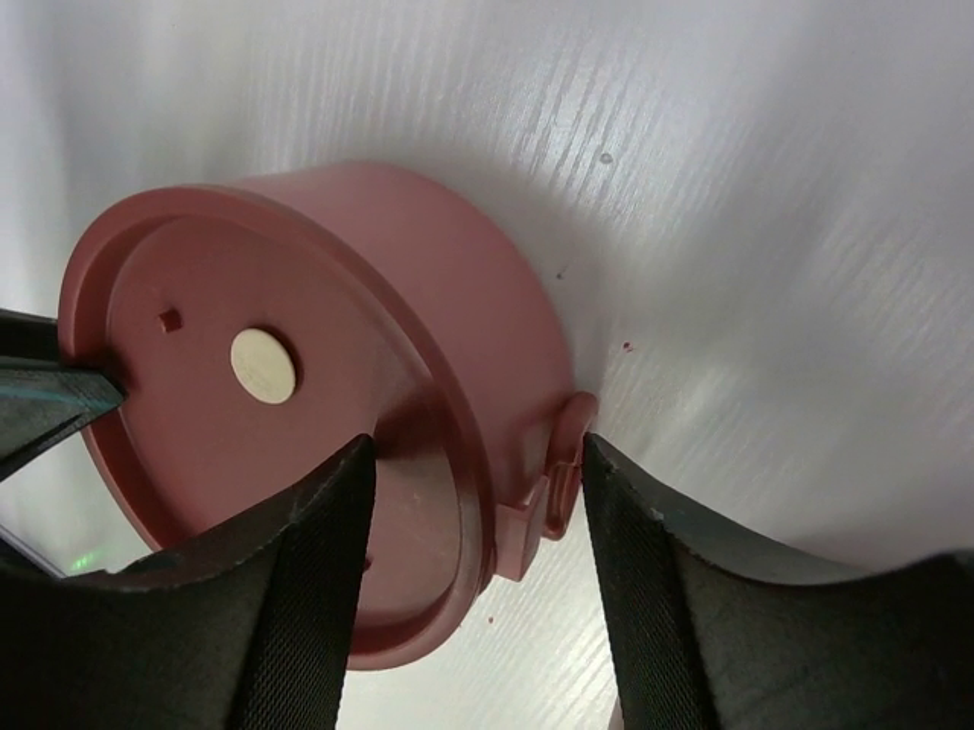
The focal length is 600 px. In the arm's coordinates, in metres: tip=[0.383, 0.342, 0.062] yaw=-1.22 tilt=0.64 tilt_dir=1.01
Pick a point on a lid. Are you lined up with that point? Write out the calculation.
Lid: pixel (251, 341)
Where the gripper would land if lowered straight down: (476, 449)
Offset right in the picture ≈ -0.057 m
Offset up in the picture ≈ 0.024 m
Picture right, in the arm's axes = (cos(yaw), sin(yaw)) = (cos(-1.22), sin(-1.22)) = (0.344, -0.939)
Picture up, in the arm's axes = (-sin(yaw), cos(yaw)) = (0.939, 0.344)
Move = offset right × picture right + offset up × picture up = -0.057 × (0.344, -0.939) + 0.024 × (0.939, 0.344) = (0.003, 0.062) m
New position = tip + move = (0.383, 0.342) + (0.003, 0.062) = (0.386, 0.404) m
Distance to move = √(0.003² + 0.062²) = 0.062 m
Lined up (within 0.02 m)? 0.062 ≥ 0.02, so no
